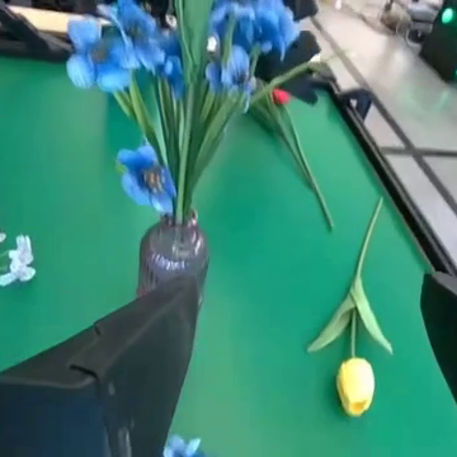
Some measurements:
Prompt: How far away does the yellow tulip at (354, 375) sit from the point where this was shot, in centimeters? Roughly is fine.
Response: The depth is 38 centimetres.

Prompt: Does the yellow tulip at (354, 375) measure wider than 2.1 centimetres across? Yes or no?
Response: yes

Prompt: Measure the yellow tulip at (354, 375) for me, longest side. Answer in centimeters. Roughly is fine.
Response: I make the yellow tulip at (354, 375) about 5 centimetres.

